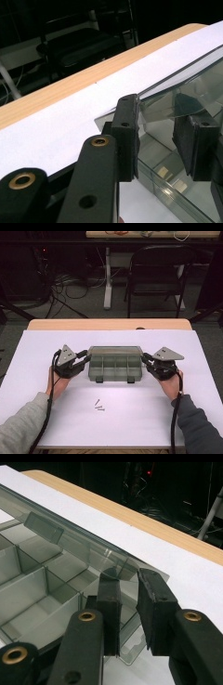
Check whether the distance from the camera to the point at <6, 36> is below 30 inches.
no
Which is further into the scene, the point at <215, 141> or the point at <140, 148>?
the point at <140, 148>
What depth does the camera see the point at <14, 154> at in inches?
9.5 inches
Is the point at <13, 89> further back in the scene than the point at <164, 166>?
yes
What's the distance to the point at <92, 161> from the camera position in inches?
2.5 inches
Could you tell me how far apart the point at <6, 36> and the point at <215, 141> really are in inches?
60.7 inches
